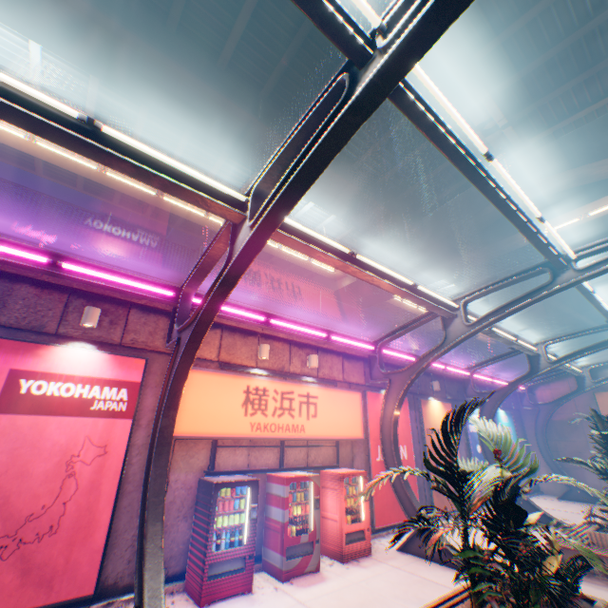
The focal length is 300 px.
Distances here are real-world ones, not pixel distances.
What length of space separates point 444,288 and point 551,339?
14.2 m

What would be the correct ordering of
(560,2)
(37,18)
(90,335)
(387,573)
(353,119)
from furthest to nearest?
(560,2) > (37,18) > (387,573) > (90,335) > (353,119)

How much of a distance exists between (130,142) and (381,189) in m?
14.2

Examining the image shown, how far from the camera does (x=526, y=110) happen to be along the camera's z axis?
12.4 meters

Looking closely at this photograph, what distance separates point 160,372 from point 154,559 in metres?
3.73

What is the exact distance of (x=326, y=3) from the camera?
10.3ft

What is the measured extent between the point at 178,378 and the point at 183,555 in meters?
4.03

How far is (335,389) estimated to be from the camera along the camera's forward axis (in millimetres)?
10430

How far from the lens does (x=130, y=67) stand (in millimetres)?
9898

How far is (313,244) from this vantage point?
6281 mm

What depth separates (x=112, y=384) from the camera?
6.62 meters

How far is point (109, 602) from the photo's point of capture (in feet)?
18.3

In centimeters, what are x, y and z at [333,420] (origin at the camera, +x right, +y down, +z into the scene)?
(98, 381, 996)

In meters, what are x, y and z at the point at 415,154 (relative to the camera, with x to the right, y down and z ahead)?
(5.29, -7.09, 14.41)

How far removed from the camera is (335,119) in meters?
3.66

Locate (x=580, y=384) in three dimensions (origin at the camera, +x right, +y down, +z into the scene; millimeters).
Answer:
(15728, 4559, 17266)

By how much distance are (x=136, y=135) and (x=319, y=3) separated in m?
13.8

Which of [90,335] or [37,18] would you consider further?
[37,18]

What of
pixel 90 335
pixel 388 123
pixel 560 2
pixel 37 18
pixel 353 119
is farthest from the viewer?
pixel 388 123

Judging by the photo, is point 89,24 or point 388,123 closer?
point 89,24

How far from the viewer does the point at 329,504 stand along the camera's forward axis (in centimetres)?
858

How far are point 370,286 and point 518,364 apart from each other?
1151 cm

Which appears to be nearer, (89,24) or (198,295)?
(198,295)
